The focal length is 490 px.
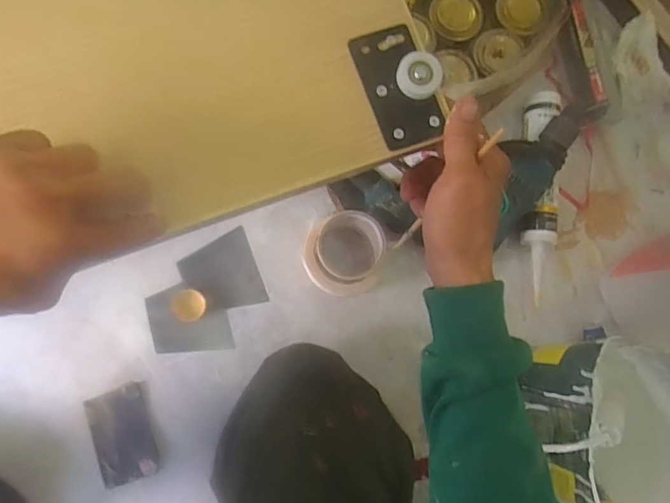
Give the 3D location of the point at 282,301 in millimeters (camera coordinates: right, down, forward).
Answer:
(-72, 69, 682)

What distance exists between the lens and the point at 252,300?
0.678 m

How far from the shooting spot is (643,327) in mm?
642

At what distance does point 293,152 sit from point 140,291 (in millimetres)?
420

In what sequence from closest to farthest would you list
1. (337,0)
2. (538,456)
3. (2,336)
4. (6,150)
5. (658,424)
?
(6,150), (538,456), (337,0), (658,424), (2,336)

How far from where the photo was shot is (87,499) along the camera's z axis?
63.0 cm

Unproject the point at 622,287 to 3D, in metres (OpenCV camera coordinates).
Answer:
(0.399, 0.050, 0.675)

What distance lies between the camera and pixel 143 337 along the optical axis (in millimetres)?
658

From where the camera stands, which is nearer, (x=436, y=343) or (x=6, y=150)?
(x=6, y=150)

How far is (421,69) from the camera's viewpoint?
0.333 meters

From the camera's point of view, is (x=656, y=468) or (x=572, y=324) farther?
(x=572, y=324)

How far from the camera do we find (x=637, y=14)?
2.321 ft

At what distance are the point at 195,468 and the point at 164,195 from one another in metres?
0.454

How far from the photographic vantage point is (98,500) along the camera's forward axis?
0.631 metres

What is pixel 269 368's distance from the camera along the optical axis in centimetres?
58.0

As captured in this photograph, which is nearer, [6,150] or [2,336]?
[6,150]

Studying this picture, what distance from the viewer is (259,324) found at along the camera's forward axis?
0.675 meters

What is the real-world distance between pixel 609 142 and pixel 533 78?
0.488ft

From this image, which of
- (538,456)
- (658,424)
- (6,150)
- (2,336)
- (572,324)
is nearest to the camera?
(6,150)

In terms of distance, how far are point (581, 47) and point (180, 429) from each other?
2.522 ft

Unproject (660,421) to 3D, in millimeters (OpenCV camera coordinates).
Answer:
(341, 178, 511)

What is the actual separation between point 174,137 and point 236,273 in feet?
1.207

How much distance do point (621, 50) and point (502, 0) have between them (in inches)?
8.36
